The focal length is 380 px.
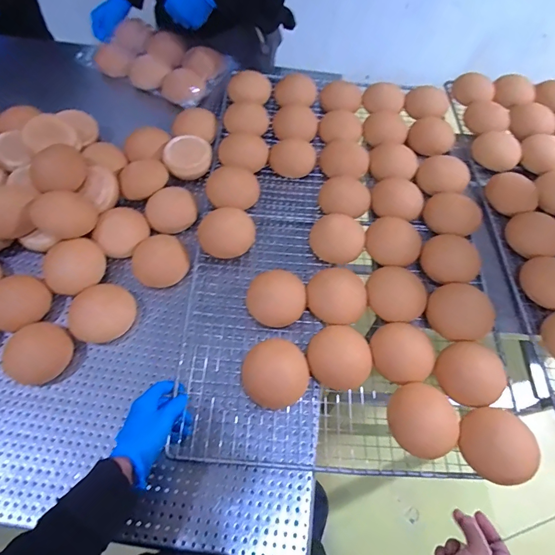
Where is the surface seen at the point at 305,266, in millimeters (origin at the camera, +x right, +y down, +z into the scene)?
(53, -21, 715)

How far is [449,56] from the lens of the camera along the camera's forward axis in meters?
2.095

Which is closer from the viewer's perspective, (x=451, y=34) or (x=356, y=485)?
(x=356, y=485)

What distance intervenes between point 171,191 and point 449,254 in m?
0.527

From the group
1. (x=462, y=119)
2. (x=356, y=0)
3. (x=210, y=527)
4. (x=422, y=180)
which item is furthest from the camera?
(x=356, y=0)

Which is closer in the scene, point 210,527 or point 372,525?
point 210,527

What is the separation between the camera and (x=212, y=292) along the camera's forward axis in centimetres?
68.0

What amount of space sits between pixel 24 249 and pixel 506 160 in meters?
0.991

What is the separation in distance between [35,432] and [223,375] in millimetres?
285

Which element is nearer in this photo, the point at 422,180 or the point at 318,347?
the point at 318,347

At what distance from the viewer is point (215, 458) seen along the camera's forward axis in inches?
20.85

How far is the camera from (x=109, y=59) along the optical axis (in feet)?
3.085

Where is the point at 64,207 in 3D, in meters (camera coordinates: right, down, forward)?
(-0.385, -0.127, 0.682)

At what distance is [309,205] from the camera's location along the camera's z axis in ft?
2.582

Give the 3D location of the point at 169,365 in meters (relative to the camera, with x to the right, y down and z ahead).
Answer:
(-0.177, 0.143, 0.614)

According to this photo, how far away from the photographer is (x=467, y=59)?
2.109m

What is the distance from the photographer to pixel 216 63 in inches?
37.15

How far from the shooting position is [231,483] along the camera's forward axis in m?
0.532

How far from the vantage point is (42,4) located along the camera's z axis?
109.8 centimetres

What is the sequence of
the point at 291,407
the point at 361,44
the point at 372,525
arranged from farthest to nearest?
1. the point at 361,44
2. the point at 372,525
3. the point at 291,407

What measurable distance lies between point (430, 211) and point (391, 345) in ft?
1.020

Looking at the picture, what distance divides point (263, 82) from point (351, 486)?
4.139 feet

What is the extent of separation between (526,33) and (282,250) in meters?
2.223
